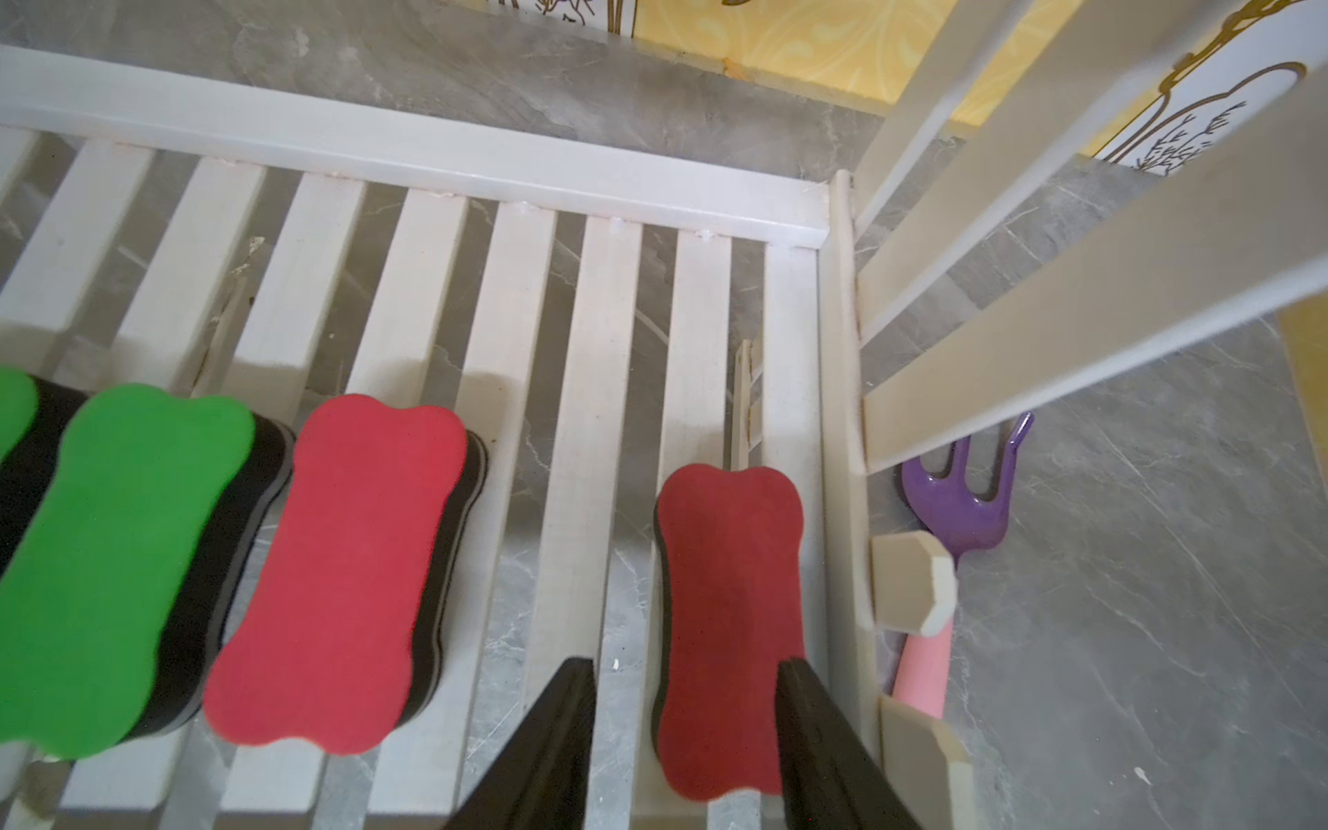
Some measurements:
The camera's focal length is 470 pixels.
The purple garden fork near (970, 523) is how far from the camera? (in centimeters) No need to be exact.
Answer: Roughly 28 centimeters.
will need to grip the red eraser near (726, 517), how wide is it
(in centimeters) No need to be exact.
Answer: roughly 3 centimeters
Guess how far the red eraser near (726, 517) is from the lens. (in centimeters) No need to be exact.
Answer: About 12 centimeters from the camera.
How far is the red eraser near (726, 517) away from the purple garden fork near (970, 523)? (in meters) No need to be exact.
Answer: That's roughly 0.24 meters.
